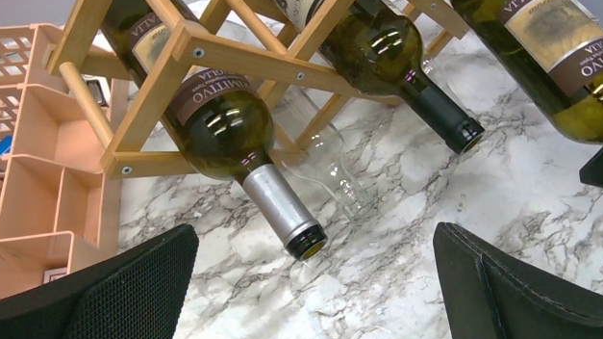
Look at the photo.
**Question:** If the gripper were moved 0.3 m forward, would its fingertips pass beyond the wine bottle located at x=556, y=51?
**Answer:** yes

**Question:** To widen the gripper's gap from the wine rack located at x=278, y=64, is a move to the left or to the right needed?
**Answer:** right

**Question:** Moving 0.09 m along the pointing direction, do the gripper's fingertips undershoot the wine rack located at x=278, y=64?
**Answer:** yes

